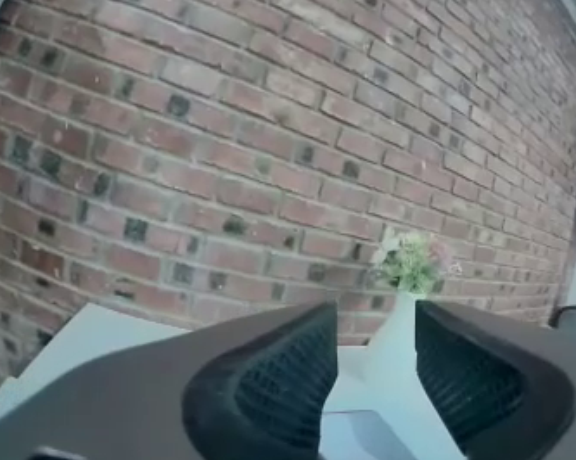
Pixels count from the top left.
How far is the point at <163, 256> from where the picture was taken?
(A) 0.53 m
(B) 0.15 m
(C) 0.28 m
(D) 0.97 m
A

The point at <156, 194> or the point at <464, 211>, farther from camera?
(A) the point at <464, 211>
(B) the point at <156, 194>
A

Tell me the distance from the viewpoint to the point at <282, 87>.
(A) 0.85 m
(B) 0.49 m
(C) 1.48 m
B

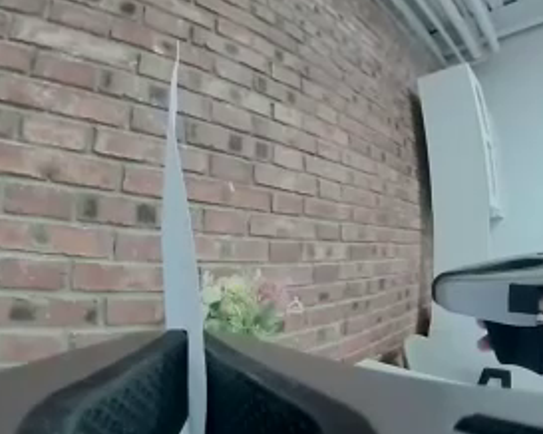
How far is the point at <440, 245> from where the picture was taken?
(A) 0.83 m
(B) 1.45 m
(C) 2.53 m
B

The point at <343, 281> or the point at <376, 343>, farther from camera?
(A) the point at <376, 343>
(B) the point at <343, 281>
A

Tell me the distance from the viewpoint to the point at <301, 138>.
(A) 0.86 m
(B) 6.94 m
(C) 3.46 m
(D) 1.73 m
A

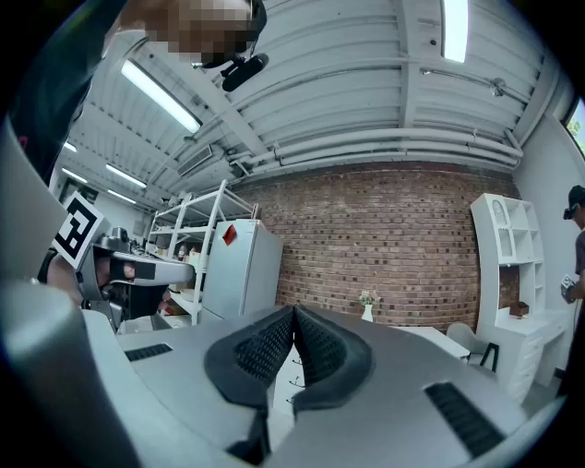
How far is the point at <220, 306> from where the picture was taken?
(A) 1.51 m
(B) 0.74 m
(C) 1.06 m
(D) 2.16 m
C

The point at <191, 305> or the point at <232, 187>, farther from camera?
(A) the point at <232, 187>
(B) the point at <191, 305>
A

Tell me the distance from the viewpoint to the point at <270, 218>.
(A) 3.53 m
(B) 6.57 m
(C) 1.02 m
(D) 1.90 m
D

